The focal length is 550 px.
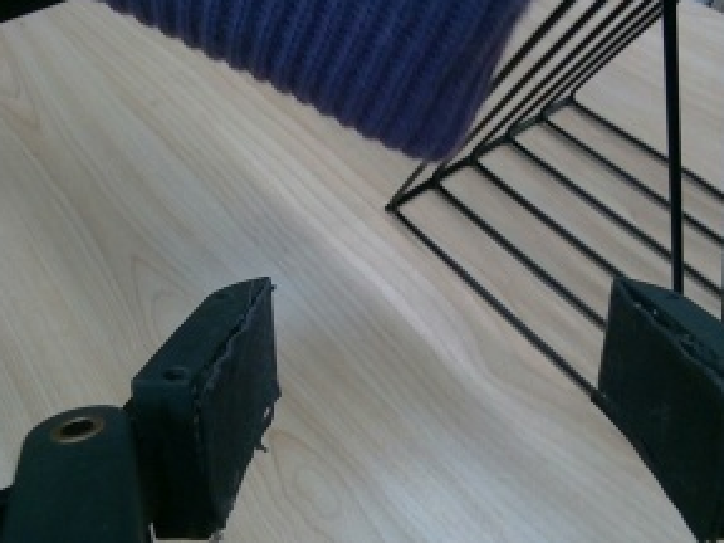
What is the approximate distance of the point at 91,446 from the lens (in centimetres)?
6.3

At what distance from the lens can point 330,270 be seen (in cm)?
28.9

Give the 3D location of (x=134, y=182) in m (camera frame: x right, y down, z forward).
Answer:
(-0.135, -0.053, 0.334)

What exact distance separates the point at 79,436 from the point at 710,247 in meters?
0.315

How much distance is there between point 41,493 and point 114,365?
224 mm

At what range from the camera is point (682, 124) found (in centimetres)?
34.4

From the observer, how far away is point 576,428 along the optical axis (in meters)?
0.232

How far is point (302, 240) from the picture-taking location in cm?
30.3

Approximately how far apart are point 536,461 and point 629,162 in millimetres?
199

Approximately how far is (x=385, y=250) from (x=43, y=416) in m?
0.179

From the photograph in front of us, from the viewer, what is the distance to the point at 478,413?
0.239 metres

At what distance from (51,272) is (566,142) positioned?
1.010ft

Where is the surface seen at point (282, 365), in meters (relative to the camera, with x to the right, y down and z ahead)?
(-0.037, 0.044, 0.258)

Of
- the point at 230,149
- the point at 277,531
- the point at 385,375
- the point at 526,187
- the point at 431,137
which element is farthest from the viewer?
the point at 230,149

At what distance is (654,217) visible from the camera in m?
0.300

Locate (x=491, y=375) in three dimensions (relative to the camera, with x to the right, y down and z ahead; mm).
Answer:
(60, 48, 249)

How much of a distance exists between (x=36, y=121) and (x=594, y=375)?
14.76 inches

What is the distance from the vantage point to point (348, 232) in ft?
0.996

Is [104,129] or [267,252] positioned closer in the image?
[267,252]

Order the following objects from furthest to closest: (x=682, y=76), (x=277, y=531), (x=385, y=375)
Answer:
(x=682, y=76) → (x=385, y=375) → (x=277, y=531)

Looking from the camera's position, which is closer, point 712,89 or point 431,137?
point 431,137

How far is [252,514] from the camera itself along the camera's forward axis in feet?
0.721
